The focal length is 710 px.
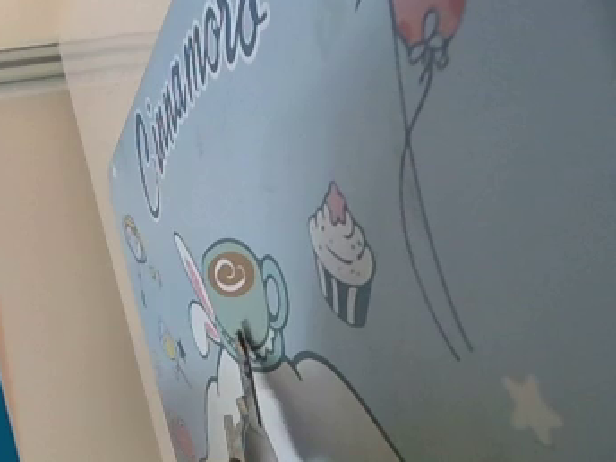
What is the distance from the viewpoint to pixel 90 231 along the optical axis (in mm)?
747

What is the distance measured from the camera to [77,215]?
74.6cm

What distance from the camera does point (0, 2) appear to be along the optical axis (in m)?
0.633

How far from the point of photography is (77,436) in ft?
2.294

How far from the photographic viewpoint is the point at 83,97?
0.631 m

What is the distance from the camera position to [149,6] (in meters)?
0.387

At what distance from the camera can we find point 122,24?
1.471ft

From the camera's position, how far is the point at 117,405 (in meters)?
0.720

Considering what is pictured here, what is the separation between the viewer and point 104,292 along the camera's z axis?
2.425 ft
